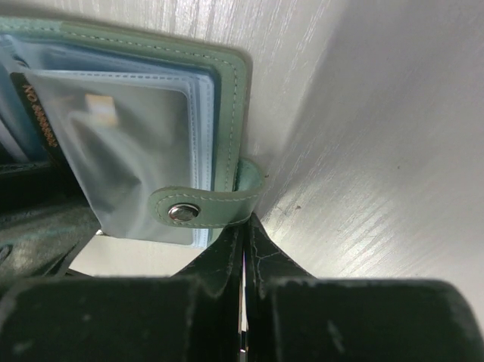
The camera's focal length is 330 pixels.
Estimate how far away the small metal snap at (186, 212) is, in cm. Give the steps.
True span ~ 1.0 cm
Edge pixels: (168, 212), (198, 212)
Apparent span = 198 - 168 = 30 px
Distance = focal length * true span / apparent span = 330 * 1.0 / 30 = 11.0 cm
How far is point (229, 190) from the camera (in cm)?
12.5
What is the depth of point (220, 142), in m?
0.112
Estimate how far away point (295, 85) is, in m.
0.098
